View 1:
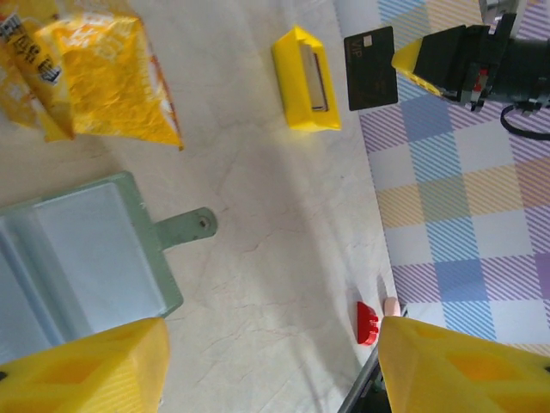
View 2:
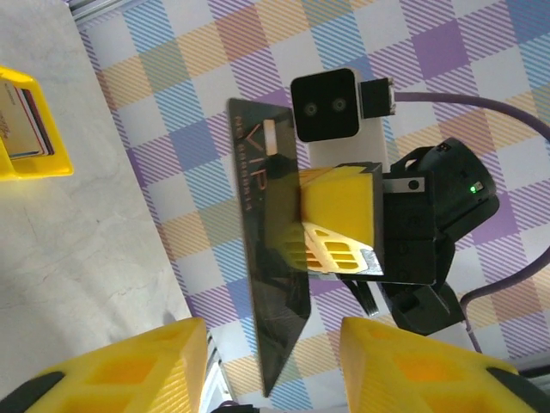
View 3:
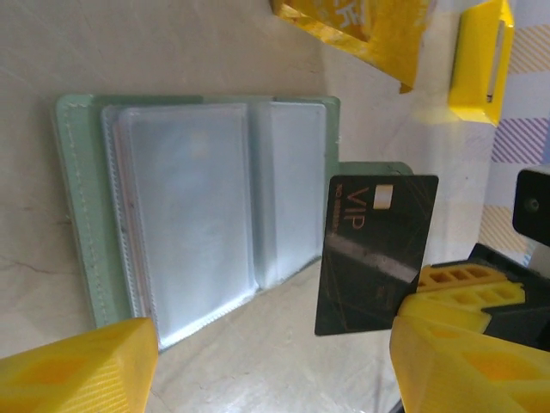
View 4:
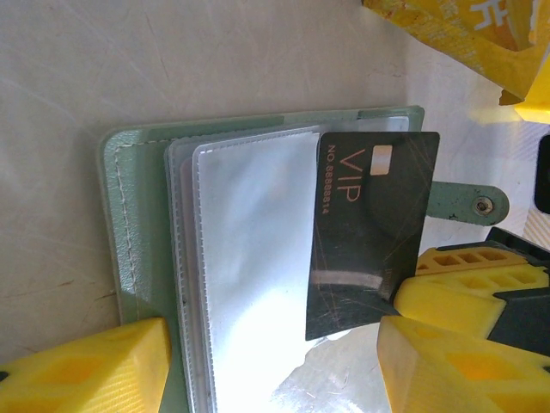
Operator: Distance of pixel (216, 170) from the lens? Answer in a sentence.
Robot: The photo places pixel (216, 170) at a depth of 8.4 centimeters.
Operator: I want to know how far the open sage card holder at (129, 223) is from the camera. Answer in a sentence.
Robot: Seen from the camera, the open sage card holder at (129, 223) lies at a depth of 8.1 centimeters.
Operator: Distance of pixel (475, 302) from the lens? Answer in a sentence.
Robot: Seen from the camera, pixel (475, 302) lies at a depth of 13.4 centimeters.
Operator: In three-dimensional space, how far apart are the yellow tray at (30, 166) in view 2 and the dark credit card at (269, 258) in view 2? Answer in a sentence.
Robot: The yellow tray at (30, 166) in view 2 and the dark credit card at (269, 258) in view 2 are 38.6 centimeters apart.
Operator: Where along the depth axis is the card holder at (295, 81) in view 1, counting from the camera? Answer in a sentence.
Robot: The estimated depth of the card holder at (295, 81) in view 1 from the camera is 42.3 centimeters.
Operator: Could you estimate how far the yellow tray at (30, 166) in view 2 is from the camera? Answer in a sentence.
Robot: The photo places the yellow tray at (30, 166) in view 2 at a depth of 37.5 centimeters.
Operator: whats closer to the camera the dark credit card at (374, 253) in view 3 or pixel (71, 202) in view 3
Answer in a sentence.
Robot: When the dark credit card at (374, 253) in view 3 and pixel (71, 202) in view 3 are compared by distance to the camera, the closer is pixel (71, 202) in view 3.
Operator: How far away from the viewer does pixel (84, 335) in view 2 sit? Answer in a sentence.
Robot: Seen from the camera, pixel (84, 335) in view 2 lies at a depth of 41.4 centimeters.
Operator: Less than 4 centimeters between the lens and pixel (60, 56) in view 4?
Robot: No.
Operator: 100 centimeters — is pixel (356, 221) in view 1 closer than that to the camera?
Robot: Yes.
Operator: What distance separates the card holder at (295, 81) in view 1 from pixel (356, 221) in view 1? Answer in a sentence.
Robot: Pixel (356, 221) in view 1 lies at a distance from the card holder at (295, 81) in view 1 of about 27.9 centimeters.
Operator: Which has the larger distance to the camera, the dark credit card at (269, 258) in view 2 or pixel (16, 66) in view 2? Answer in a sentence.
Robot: As for the dark credit card at (269, 258) in view 2 and pixel (16, 66) in view 2, the farther away is pixel (16, 66) in view 2.
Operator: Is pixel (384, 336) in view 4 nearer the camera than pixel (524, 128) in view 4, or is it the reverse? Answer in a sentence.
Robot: Depth-wise, of pixel (384, 336) in view 4 and pixel (524, 128) in view 4, the nearer is pixel (384, 336) in view 4.
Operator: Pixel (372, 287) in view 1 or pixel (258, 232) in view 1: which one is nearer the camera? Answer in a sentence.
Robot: Between pixel (372, 287) in view 1 and pixel (258, 232) in view 1, the one closer to the camera is pixel (258, 232) in view 1.
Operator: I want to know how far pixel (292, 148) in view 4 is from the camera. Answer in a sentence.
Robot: Looking through the camera, pixel (292, 148) in view 4 is about 10.3 centimeters away.
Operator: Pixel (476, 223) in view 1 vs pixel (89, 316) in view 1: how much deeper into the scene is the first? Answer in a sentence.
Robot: Seen from the camera, pixel (476, 223) in view 1 lies further off than pixel (89, 316) in view 1 by about 48.4 centimeters.
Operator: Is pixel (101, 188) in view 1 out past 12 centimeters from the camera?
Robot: Yes.
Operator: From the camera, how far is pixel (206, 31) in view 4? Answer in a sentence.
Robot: Relative to the camera, pixel (206, 31) in view 4 sits at a depth of 8.8 centimeters.
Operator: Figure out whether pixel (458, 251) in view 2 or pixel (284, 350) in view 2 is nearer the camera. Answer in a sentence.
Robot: Between pixel (458, 251) in view 2 and pixel (284, 350) in view 2, the nearer to the camera turns out to be pixel (284, 350) in view 2.
